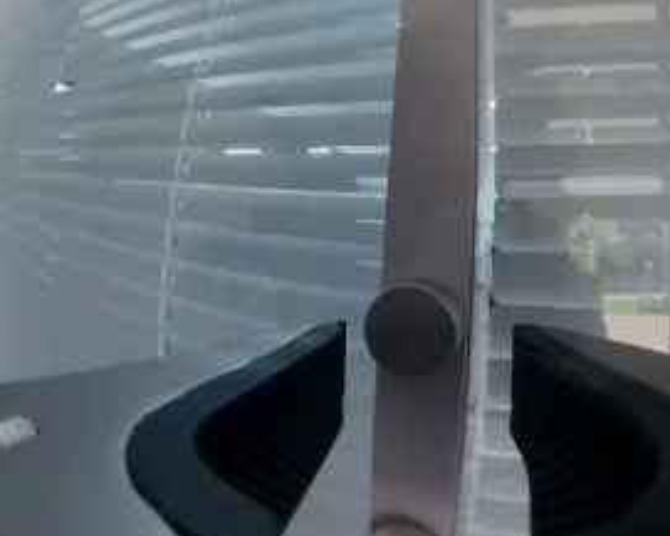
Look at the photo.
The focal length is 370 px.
closer one? the spot at pixel (x=107, y=280) / the spot at pixel (x=223, y=319) The spot at pixel (x=223, y=319)
From where this photo was taken, how far away is the spot at pixel (x=414, y=379) in mm? 121 mm
depth of the spot at pixel (x=231, y=77) relative to the spot at pixel (x=443, y=307), how much more
In mm, please. 85 mm
I need to know if the spot at pixel (x=280, y=181) is closer than 70 mm to the camera. Answer yes or no. No
What is the depth value of the spot at pixel (x=179, y=149) in mm? 220 mm
Now find how far the spot at pixel (x=414, y=379) is from the spot at pixel (x=179, y=149). In mm, please. 186 mm
